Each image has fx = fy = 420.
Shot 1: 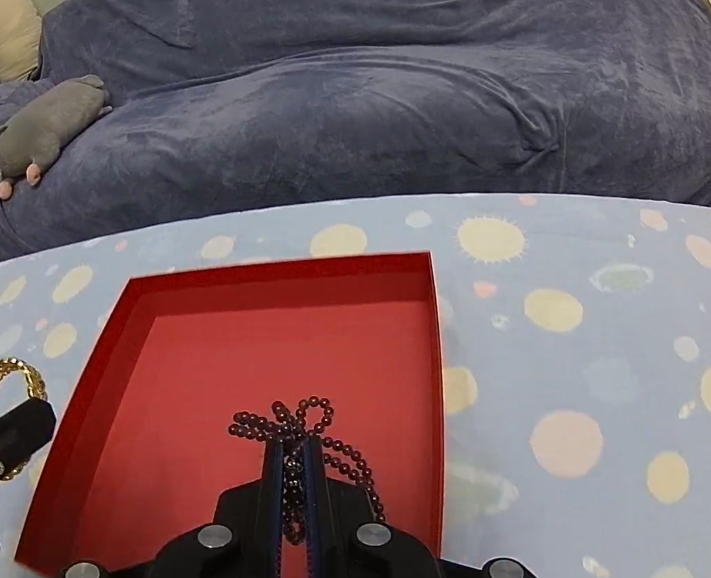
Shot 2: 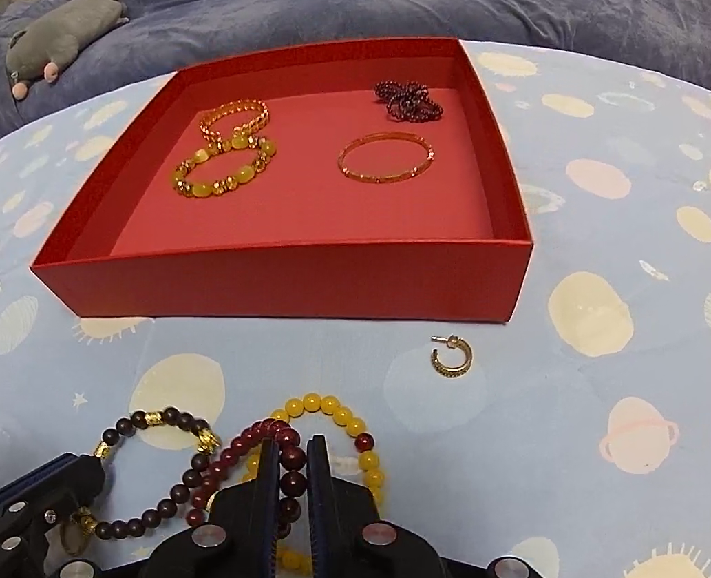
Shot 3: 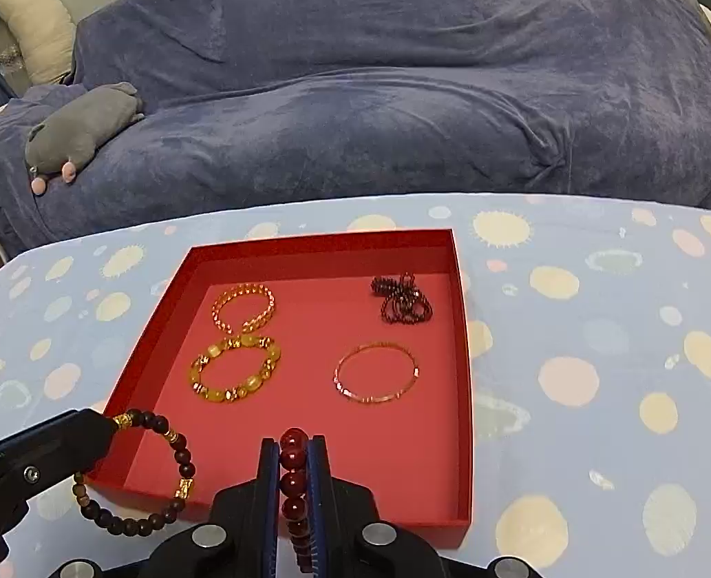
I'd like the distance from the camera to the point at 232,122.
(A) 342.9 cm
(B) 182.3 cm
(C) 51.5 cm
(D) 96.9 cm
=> D
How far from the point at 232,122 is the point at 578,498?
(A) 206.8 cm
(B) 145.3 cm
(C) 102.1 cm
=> C
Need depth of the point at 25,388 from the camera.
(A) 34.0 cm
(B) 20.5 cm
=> A
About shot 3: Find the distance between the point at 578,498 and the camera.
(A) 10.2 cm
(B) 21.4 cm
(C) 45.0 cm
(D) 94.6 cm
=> B
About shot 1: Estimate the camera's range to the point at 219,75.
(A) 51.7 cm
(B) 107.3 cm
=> B
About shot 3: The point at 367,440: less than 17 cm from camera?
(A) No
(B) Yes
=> A
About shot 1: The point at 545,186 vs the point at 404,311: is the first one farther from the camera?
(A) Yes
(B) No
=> A
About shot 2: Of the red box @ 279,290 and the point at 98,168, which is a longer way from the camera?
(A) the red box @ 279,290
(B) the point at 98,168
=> B
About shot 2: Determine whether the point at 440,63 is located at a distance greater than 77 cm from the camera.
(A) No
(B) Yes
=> A
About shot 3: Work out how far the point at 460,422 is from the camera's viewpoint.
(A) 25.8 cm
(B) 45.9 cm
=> A
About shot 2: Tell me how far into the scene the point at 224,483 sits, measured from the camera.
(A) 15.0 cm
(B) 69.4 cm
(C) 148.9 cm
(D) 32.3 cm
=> A
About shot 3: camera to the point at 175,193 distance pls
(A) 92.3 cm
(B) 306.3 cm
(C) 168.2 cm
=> A
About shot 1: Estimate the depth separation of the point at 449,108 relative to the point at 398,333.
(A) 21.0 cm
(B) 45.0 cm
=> B
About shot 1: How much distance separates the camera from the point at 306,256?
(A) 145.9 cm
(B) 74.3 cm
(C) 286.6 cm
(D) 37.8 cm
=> D
